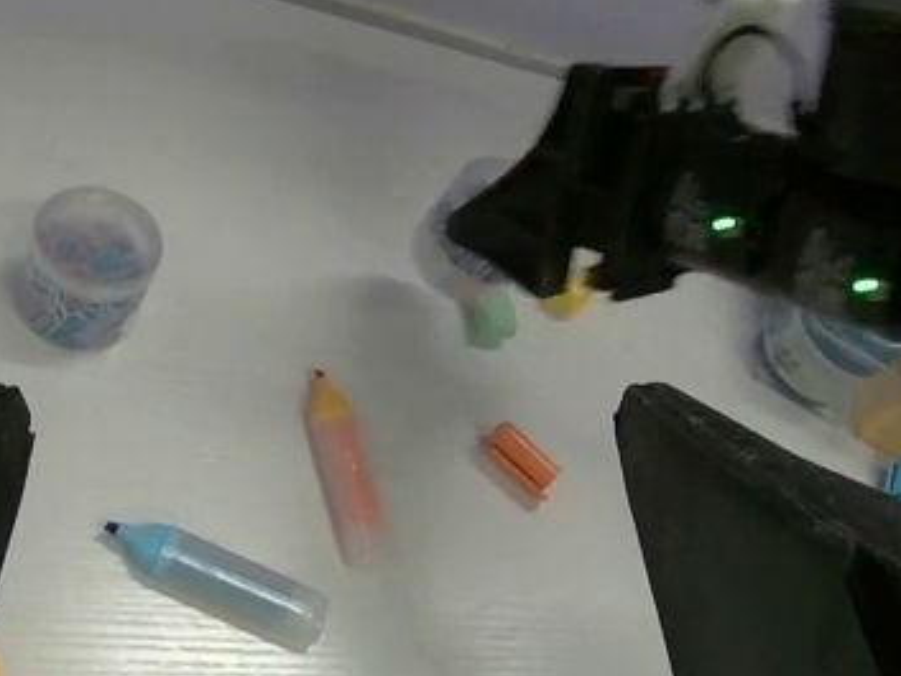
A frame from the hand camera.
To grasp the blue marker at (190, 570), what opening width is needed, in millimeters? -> About 28 millimeters, judging by the image.
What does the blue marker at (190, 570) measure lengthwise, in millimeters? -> around 99 millimeters
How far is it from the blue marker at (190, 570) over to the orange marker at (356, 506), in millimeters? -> 86 millimeters
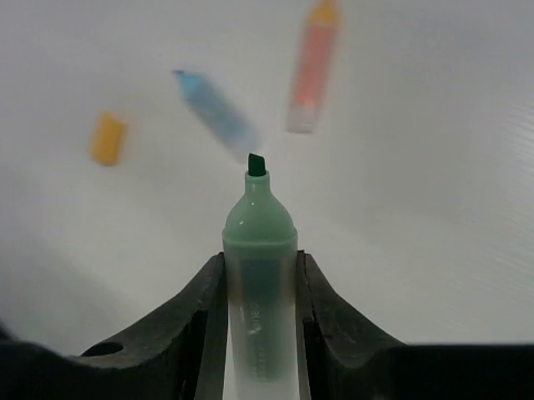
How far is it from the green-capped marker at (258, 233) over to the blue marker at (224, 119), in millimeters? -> 219 millimeters
